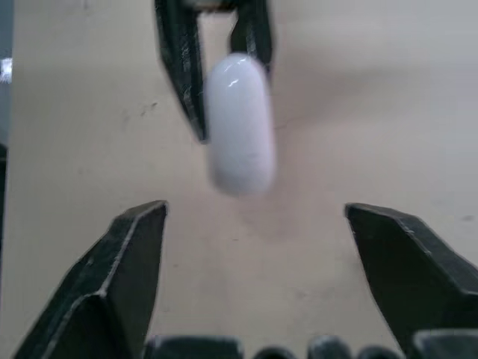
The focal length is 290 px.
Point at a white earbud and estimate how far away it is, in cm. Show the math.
Pixel: (241, 149)
Edge pixels: (234, 53), (244, 194)
Span in pixels = sqrt((244 - 234)^2 + (194 - 53)^2) = 141 px
Actual span ≈ 5.0 cm
Distance = focal length * actual span / span in pixels = 290 * 5.0 / 141 = 10.3 cm
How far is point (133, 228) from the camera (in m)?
0.073
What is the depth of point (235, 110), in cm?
9.8
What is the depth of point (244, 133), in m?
0.098
